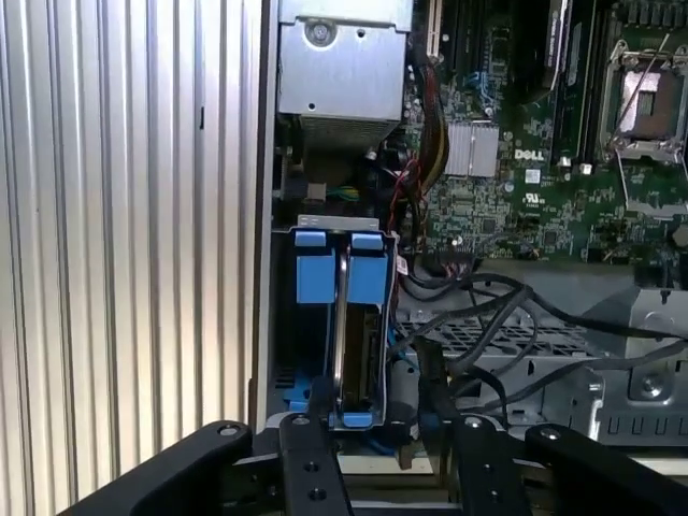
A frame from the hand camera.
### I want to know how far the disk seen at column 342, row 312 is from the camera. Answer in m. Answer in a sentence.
From the lens, the disk seen at column 342, row 312 is about 0.244 m away.

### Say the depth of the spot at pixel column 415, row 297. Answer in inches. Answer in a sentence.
From where the picture was taken, the spot at pixel column 415, row 297 is about 15.2 in away.

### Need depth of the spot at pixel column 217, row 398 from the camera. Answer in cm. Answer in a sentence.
The estimated depth of the spot at pixel column 217, row 398 from the camera is 39.5 cm.

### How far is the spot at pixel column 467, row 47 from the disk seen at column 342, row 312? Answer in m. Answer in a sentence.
From the spot at pixel column 467, row 47 to the disk seen at column 342, row 312 it is 0.257 m.

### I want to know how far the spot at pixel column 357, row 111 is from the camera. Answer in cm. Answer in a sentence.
In camera coordinates, the spot at pixel column 357, row 111 has a depth of 21.4 cm.

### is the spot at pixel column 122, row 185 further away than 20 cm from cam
Yes.

